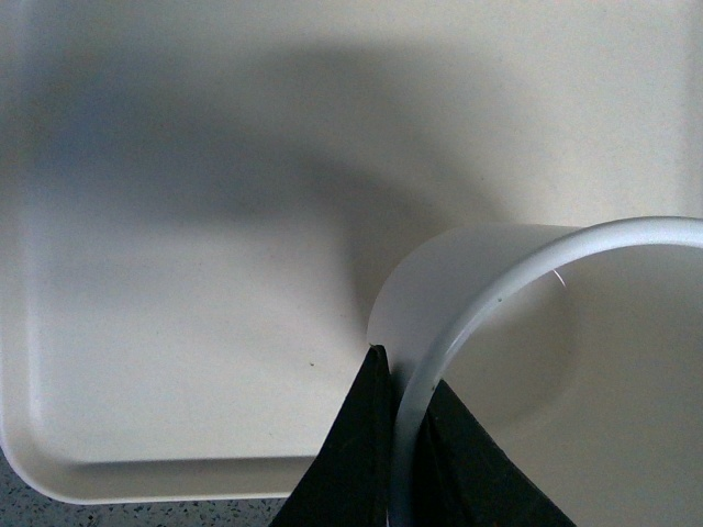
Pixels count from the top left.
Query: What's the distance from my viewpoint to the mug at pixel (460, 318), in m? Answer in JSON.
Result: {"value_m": 0.071}
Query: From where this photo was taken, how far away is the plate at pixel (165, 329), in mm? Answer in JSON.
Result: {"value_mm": 172}
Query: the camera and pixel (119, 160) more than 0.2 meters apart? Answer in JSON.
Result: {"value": false}
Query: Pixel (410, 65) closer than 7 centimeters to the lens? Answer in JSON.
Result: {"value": false}
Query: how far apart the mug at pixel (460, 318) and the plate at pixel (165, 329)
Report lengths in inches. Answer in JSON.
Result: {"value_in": 5.4}
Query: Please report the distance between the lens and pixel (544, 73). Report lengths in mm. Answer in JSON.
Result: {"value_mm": 184}
